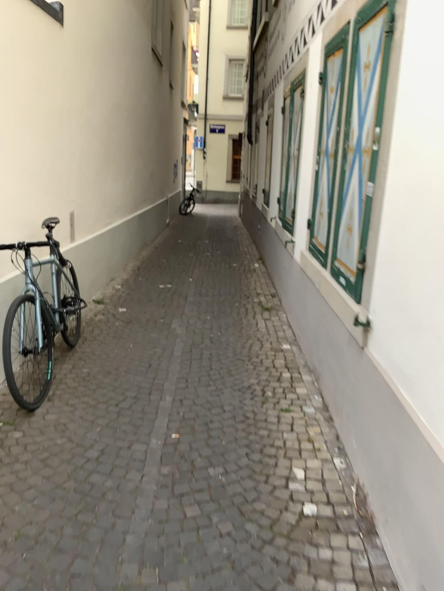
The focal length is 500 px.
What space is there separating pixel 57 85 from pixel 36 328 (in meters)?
2.18

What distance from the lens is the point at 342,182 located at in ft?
9.83

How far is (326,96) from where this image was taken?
11.3 ft

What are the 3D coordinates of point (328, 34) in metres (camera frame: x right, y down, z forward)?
(0.73, -1.79, 3.41)

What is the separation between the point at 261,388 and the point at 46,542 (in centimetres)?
179

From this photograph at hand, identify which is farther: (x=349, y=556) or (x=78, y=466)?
(x=78, y=466)

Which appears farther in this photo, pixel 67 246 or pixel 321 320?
pixel 67 246

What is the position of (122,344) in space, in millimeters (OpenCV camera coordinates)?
(-835, 409, 4183)

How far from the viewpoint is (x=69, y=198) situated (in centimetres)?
448

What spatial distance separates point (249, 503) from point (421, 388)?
994 millimetres

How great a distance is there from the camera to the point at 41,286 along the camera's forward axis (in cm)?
353

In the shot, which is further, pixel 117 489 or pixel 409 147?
pixel 117 489

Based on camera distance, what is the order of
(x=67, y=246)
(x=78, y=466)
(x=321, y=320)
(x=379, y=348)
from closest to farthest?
(x=379, y=348), (x=78, y=466), (x=321, y=320), (x=67, y=246)

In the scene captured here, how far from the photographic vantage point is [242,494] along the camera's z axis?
91.1 inches

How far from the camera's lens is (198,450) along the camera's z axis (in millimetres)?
2673

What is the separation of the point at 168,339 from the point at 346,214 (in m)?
2.12

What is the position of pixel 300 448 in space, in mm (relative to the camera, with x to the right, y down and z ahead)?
(423, 822, 2680)

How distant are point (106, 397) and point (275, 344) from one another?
5.47ft

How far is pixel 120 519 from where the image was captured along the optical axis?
214 cm

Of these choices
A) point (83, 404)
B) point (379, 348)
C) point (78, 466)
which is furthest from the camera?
point (83, 404)

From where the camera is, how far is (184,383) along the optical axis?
3.52m

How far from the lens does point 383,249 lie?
2.19m

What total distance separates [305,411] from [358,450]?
704mm
